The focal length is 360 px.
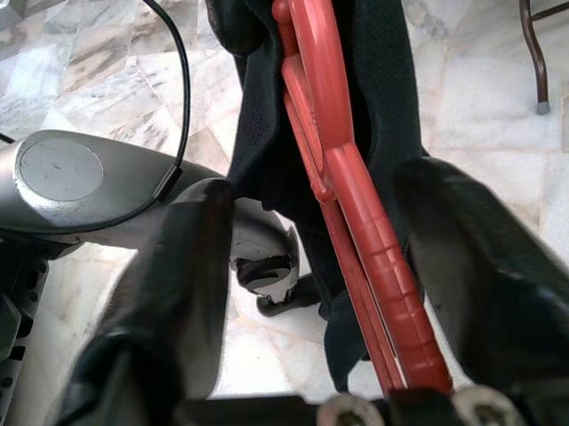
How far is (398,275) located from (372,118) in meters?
0.061

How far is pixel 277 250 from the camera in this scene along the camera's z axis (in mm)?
443

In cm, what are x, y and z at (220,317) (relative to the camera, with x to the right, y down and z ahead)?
(-1.4, 2.4, 7.9)

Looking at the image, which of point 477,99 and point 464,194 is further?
point 477,99

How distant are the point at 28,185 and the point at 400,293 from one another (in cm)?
25.6

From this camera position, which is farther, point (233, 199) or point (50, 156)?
point (50, 156)

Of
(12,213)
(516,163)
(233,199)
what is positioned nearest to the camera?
(233,199)

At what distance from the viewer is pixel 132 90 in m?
1.290

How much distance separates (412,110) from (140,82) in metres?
1.373

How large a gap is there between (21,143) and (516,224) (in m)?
0.287

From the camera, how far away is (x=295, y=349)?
770mm

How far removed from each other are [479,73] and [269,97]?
0.911 meters

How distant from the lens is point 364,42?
0.349 feet

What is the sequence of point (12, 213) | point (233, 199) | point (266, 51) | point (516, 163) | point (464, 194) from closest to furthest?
point (464, 194) < point (233, 199) < point (266, 51) < point (12, 213) < point (516, 163)

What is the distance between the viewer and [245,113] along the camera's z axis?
0.466 ft

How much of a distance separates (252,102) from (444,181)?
0.277 ft

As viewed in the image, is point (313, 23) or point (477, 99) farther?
point (477, 99)

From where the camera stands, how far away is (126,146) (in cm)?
27.9

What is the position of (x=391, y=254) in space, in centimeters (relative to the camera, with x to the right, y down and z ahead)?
(2.3, 1.0, 7.8)

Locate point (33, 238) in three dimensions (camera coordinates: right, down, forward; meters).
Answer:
(-0.178, 0.020, 0.249)

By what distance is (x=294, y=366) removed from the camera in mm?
757

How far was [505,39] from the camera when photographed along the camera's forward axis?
2.825 ft

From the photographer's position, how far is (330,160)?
0.096 metres
